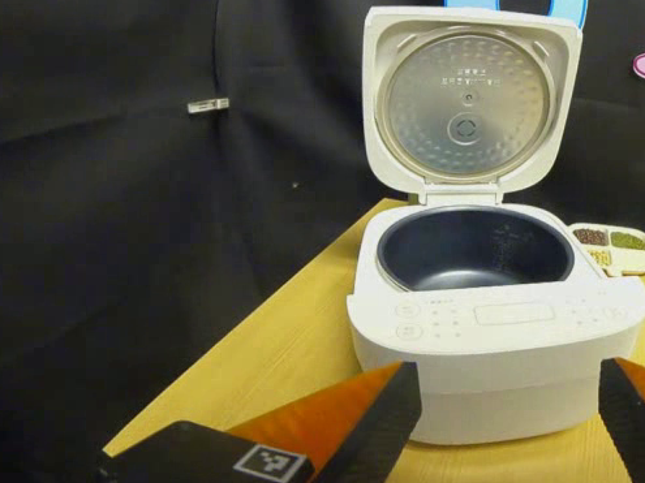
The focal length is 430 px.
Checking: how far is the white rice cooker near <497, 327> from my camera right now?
~9.8 in
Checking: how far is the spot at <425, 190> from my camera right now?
~18.9 in
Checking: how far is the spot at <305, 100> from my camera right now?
~34.8 in
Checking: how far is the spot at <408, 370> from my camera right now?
~6.1 in
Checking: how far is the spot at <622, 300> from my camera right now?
~9.1 in
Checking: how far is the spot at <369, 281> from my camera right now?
~14.8 in
